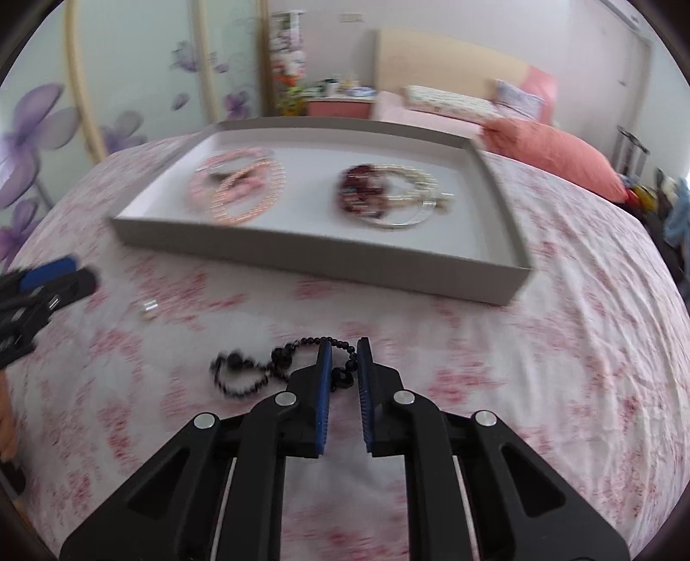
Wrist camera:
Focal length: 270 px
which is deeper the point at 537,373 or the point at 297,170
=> The point at 297,170
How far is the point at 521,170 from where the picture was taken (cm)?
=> Around 28.8 cm
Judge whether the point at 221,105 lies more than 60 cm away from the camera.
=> Yes
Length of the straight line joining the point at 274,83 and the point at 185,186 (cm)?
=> Around 202.9 cm
